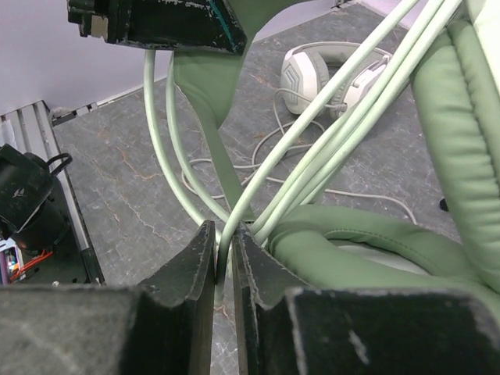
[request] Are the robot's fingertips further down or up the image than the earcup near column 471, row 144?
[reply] down
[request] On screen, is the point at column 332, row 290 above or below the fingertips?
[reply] below
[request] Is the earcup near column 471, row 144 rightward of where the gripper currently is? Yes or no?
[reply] yes
